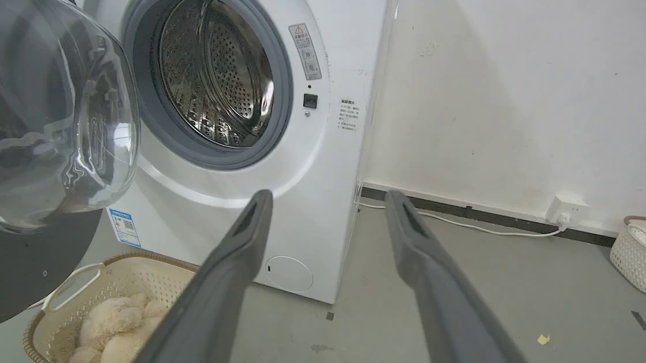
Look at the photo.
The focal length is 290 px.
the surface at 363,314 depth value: 26.4 inches.
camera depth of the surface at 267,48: 17.1 inches.
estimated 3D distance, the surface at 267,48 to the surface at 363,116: 7.2 inches.
